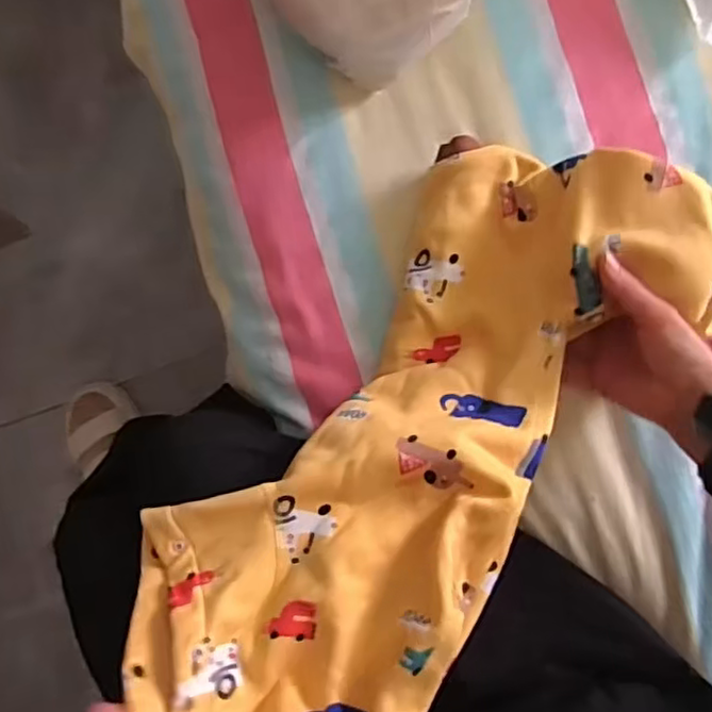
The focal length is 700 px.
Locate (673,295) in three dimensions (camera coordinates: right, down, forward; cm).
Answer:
(21.5, -3.7, 46.2)

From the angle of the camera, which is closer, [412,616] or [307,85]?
[412,616]

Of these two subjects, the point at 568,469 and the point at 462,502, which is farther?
the point at 568,469

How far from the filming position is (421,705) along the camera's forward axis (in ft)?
1.284

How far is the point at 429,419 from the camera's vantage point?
0.474 m

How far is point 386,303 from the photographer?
0.560 meters

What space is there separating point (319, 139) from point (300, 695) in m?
0.409

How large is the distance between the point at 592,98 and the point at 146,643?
514 millimetres

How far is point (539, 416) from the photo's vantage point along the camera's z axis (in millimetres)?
471

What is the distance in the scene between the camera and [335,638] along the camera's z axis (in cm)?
41.0

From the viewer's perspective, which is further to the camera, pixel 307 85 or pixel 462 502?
pixel 307 85

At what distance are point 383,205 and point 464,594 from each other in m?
0.308

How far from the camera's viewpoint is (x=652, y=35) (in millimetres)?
563

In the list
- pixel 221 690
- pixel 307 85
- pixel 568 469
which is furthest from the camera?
pixel 307 85

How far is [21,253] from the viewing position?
108.8 cm

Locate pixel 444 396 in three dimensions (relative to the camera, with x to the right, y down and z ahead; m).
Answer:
(0.065, 0.033, 0.495)

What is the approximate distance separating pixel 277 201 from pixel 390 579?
0.316 m

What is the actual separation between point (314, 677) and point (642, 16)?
0.548 metres

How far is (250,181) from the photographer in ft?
1.943

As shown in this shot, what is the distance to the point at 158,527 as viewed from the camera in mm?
451

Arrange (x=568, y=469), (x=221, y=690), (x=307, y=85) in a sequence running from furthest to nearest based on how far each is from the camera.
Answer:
(x=307, y=85) > (x=568, y=469) > (x=221, y=690)

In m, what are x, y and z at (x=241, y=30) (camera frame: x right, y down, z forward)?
(-0.089, -0.258, 0.606)

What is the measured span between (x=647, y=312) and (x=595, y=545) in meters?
0.186
